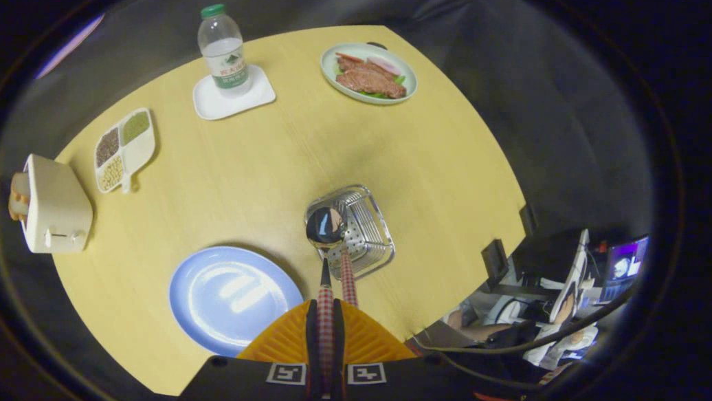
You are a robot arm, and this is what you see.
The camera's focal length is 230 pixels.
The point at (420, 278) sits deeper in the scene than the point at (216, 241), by 78 millimeters.
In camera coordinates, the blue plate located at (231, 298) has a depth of 258 millimeters.
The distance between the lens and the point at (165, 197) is 259 millimeters.
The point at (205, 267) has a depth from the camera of 252 millimeters.
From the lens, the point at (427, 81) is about 464 millimeters away.
